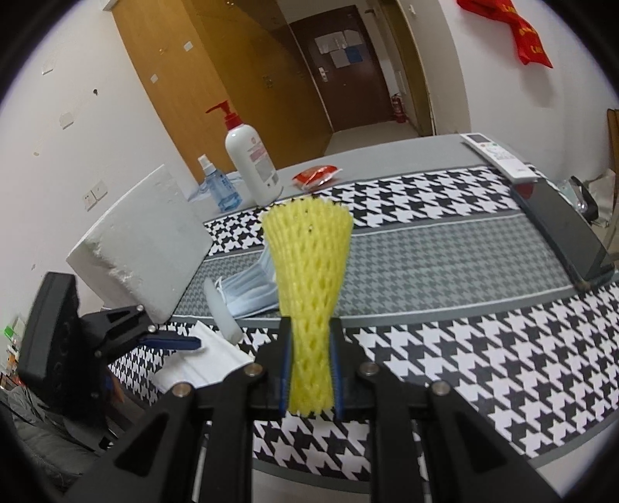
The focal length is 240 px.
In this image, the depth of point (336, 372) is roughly 7.7 cm.
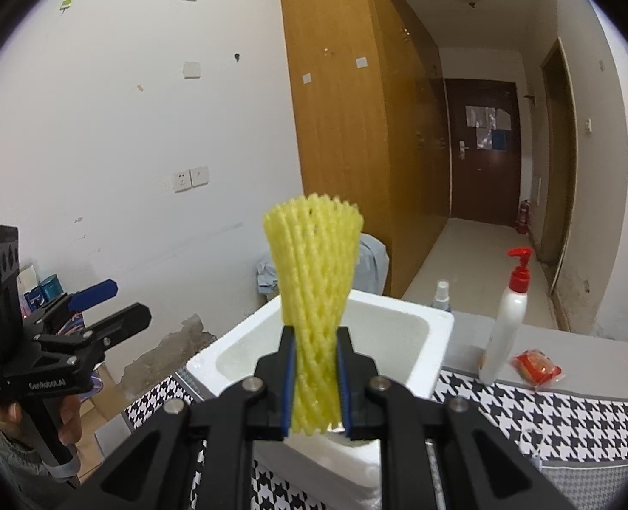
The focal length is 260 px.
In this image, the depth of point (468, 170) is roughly 300.9 cm.
